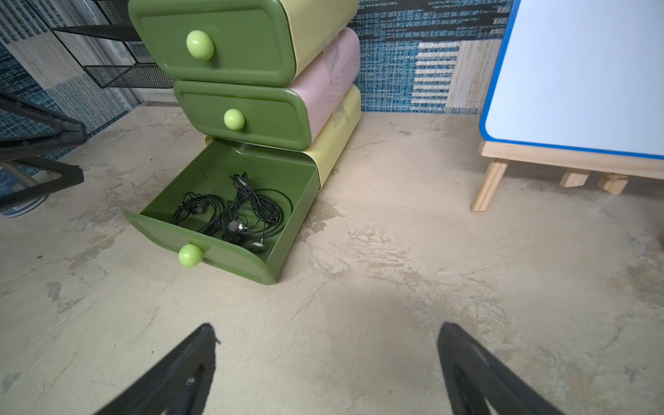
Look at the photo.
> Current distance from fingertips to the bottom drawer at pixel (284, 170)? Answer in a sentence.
The gap between the jaw tips and the bottom drawer at pixel (284, 170) is about 32.1cm.
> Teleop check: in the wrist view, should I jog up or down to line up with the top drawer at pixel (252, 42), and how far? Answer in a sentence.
Aligning the fingers with the top drawer at pixel (252, 42), as seen in the wrist camera, takes a vertical move of 11.8cm up.
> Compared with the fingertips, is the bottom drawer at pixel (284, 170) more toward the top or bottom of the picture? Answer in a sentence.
The bottom drawer at pixel (284, 170) is nearer the top of the picture than the fingertips.
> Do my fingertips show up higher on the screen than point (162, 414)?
Yes.
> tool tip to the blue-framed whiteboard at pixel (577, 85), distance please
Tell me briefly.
Straight-line range from the fingertips to the blue-framed whiteboard: 30.2cm.
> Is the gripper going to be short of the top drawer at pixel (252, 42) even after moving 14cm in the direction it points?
yes
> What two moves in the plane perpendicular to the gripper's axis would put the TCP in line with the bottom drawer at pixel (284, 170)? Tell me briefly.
It's 7.5cm left and 3.7cm down.
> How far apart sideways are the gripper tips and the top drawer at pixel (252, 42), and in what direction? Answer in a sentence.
The lateral move that lines the hand up with the top drawer at pixel (252, 42) is 7.4cm left.
